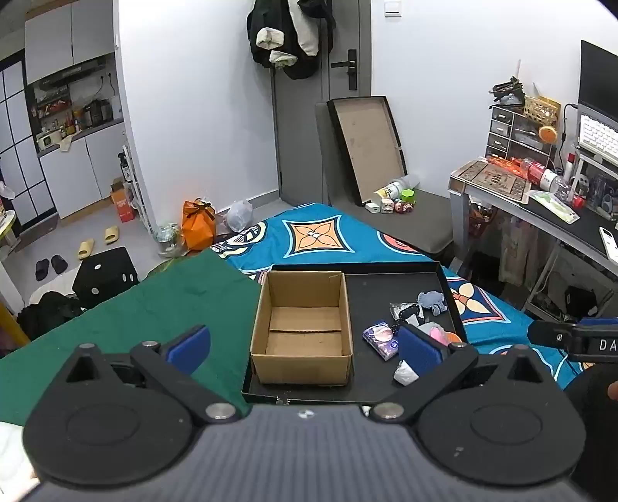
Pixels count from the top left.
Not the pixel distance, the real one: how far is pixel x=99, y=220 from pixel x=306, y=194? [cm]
169.4 cm
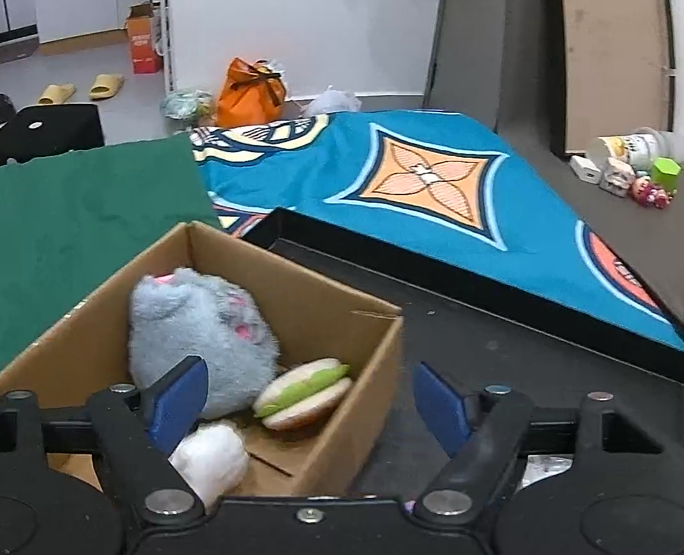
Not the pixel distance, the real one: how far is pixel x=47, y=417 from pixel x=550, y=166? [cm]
69.1 cm
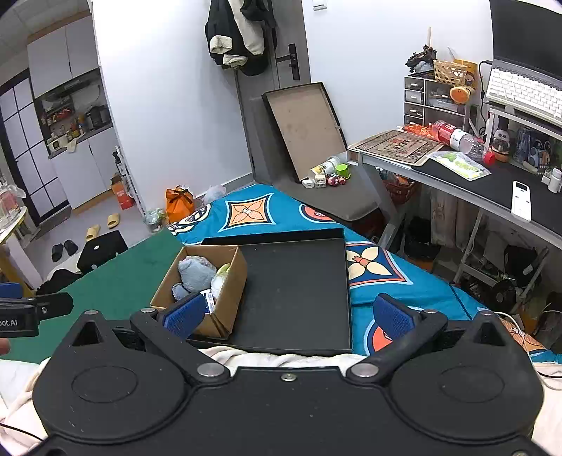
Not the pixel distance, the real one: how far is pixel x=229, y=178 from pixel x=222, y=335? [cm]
161.7 cm
